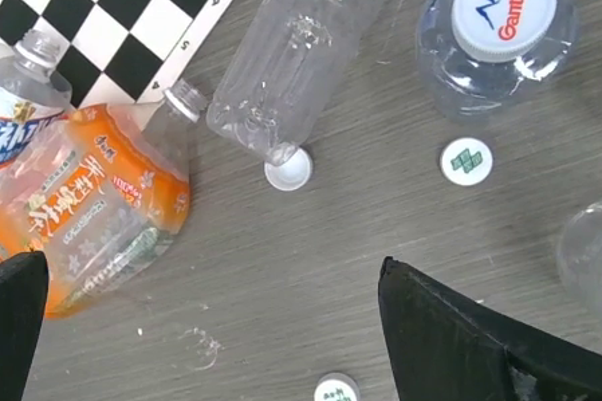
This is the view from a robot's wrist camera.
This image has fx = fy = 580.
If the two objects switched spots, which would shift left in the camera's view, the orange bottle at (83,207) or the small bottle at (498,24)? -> the small bottle
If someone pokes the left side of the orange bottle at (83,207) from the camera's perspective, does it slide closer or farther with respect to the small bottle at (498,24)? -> closer
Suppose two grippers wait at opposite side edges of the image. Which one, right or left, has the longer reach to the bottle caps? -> left
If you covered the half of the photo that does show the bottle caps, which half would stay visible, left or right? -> left
